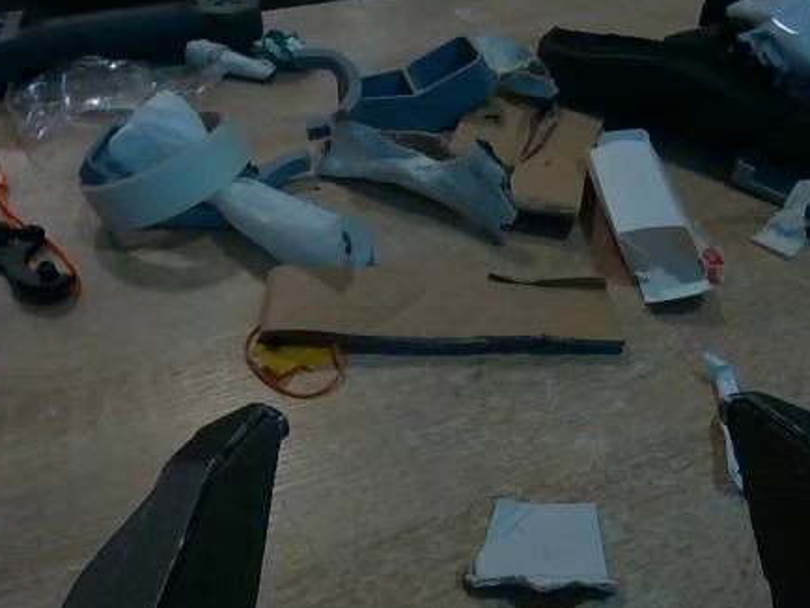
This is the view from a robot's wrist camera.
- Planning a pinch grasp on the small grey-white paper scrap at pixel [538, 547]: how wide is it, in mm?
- about 37 mm
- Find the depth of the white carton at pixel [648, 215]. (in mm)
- about 337 mm
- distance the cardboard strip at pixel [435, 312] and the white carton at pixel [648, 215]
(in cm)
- about 10.6 cm
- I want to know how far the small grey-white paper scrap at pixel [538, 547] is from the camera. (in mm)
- about 232 mm
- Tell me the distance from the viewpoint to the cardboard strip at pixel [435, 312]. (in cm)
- about 31.0 cm
